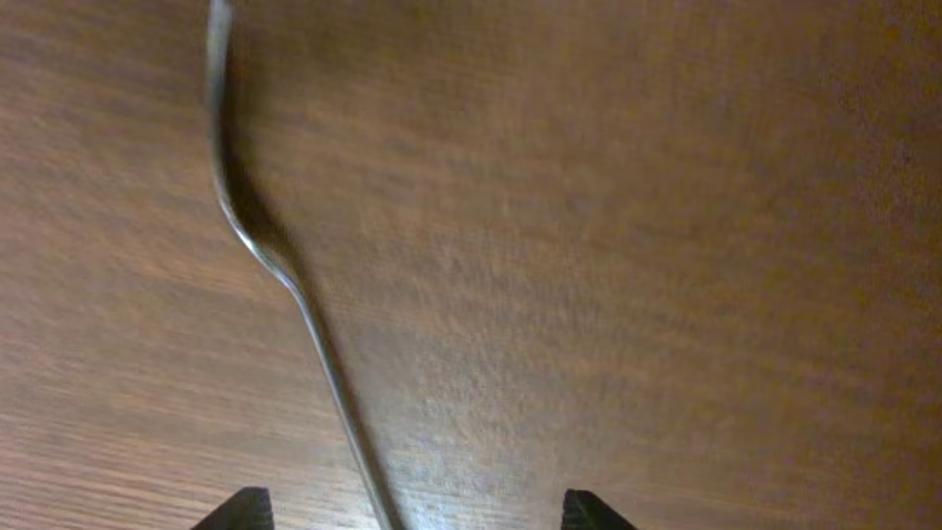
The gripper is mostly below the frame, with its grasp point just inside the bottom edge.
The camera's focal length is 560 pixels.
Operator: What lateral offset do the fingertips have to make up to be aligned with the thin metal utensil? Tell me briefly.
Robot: Looks like 1.8 inches left.
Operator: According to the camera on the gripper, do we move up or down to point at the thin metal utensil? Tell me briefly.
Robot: Up.
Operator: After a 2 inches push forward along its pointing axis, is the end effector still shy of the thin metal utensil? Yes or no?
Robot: Yes
